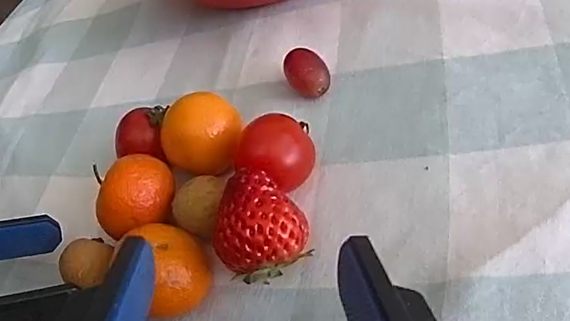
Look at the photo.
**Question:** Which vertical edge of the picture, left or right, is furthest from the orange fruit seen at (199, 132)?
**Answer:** Right

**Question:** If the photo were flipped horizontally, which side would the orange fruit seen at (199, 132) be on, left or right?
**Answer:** Right

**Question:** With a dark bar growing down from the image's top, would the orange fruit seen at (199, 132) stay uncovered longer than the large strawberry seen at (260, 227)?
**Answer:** No

